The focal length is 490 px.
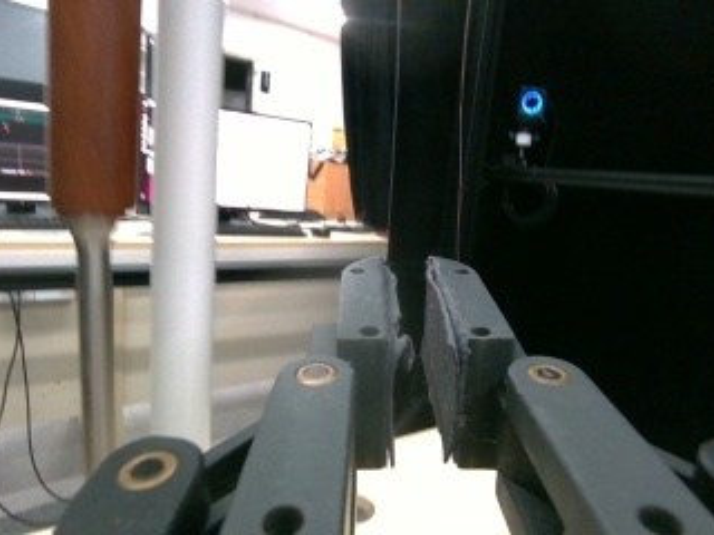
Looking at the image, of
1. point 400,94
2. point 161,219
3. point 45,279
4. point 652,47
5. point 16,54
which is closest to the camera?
point 161,219

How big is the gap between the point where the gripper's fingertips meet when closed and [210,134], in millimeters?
75

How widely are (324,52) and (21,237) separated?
399.9 centimetres

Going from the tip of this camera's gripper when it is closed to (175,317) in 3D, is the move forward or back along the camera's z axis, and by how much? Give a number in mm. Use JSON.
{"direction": "forward", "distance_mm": 28}

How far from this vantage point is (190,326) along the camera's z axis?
0.14 meters

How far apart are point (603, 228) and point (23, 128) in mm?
1617

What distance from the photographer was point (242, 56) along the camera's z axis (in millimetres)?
4283

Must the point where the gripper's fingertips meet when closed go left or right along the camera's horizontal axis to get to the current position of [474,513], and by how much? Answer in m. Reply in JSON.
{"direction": "right", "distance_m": 0.106}

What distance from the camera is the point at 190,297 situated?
0.469 ft

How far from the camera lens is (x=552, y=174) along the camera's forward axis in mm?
1240

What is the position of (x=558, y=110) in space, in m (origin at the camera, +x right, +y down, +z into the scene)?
(0.543, -0.423, 1.292)

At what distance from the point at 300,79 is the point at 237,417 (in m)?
3.67

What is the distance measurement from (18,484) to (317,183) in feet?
9.74

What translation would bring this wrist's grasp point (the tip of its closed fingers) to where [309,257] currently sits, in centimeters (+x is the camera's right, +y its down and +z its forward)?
(-14.9, -3.7, 128.9)

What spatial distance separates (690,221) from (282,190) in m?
1.29

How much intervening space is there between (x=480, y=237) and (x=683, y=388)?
25.16 inches

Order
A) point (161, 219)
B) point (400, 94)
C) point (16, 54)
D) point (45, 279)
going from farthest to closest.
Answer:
point (16, 54) → point (400, 94) → point (45, 279) → point (161, 219)

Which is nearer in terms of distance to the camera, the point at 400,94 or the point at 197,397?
the point at 197,397

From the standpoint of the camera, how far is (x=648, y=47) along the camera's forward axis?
1080 mm

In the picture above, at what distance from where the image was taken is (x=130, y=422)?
4.672 feet

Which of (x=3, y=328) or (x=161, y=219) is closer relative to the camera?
(x=161, y=219)

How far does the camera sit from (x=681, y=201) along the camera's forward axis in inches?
40.99

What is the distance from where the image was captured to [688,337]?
1.05 m

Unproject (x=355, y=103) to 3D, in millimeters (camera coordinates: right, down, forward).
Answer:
(-4, -680, 2004)

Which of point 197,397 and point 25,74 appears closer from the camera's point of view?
point 197,397

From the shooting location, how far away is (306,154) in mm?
1845

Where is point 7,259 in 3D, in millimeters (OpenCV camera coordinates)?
(-798, -18, 1103)
